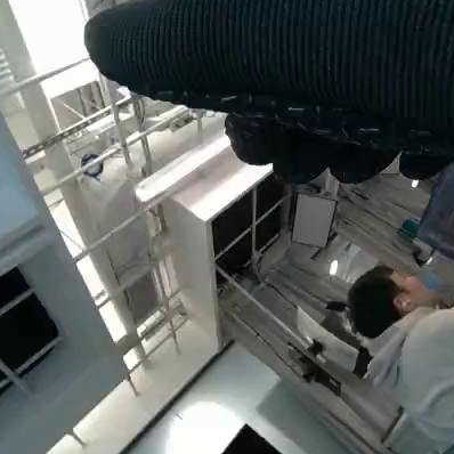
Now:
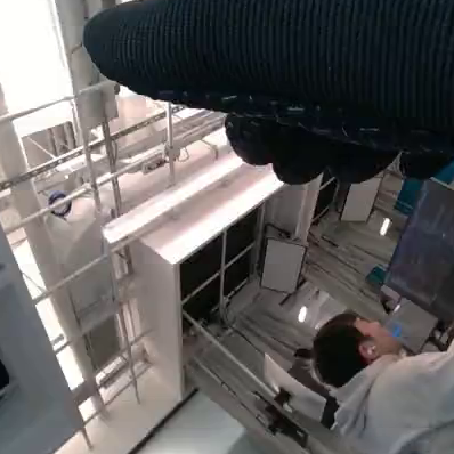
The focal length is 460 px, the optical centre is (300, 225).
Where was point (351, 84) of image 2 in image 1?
on the gripper
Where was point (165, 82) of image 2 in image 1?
on the gripper
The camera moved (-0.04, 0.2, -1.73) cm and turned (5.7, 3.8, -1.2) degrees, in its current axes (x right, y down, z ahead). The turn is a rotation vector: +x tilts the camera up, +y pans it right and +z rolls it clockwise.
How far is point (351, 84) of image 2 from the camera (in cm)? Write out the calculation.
In image 1: it moves with the camera, so can't triangulate
Depth ~ 6.5 cm
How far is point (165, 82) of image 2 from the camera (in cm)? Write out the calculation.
In image 1: it moves with the camera, so can't triangulate
Depth ~ 8.1 cm
